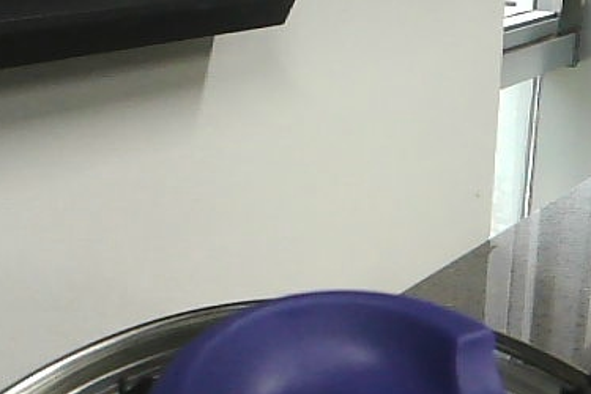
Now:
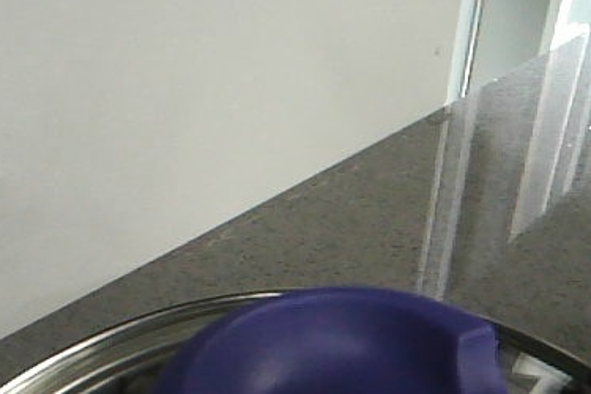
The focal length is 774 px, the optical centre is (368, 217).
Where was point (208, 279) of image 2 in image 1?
out of view
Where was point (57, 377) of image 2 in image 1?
moved
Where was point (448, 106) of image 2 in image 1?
[493, 238]
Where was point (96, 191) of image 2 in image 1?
hidden
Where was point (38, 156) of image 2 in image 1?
[147, 317]
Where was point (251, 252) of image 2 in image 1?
hidden
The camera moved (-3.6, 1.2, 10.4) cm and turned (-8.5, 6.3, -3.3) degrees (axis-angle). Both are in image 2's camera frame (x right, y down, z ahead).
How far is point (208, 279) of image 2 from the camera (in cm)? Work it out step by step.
Same point in image 1: out of view, so can't triangulate
Depth by eye ≈ 51.2 cm
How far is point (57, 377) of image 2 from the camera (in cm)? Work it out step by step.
Same point in image 1: it moved, so can't triangulate
Depth by eye ≈ 18.9 cm
